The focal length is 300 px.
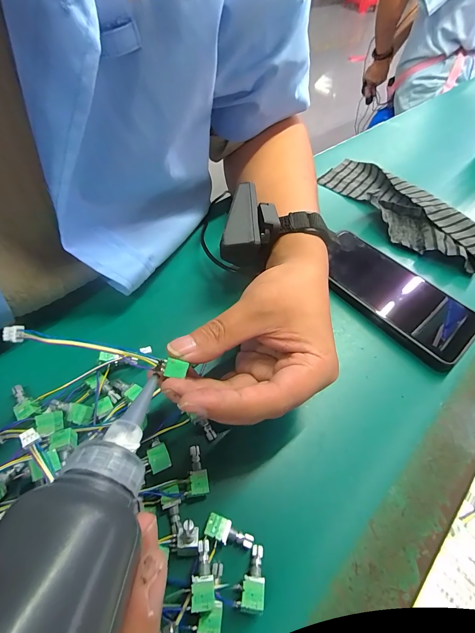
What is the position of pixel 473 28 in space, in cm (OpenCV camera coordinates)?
(81.6, -99.4, 105.0)

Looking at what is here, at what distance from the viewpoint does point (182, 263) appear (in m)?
0.308

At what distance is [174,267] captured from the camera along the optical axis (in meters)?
0.304

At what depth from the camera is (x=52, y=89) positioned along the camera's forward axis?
0.147m

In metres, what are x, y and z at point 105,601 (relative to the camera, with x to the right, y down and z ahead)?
(-0.038, 0.082, 0.088)

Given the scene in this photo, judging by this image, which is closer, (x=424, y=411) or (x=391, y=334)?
(x=424, y=411)

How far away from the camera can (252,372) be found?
0.674 ft

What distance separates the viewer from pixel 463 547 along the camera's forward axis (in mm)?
200

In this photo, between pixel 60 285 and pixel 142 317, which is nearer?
pixel 60 285

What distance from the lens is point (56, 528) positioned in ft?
0.293

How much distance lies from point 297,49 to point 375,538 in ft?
1.232

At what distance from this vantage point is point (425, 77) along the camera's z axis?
113.9cm

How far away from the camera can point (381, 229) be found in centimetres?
36.4

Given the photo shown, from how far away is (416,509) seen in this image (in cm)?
20.0

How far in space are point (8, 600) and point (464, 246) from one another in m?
0.418

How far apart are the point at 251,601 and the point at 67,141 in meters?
0.258

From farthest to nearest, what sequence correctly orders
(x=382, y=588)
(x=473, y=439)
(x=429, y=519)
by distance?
(x=473, y=439) → (x=429, y=519) → (x=382, y=588)

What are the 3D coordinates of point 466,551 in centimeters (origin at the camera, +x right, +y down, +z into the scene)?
(15.0, 15.4, 20.0)

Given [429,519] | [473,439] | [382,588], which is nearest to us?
[382,588]

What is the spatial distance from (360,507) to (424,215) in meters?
0.322

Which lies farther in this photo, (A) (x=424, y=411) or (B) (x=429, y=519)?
(A) (x=424, y=411)

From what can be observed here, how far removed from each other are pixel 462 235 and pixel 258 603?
0.379m

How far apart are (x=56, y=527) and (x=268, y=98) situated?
13.02 inches
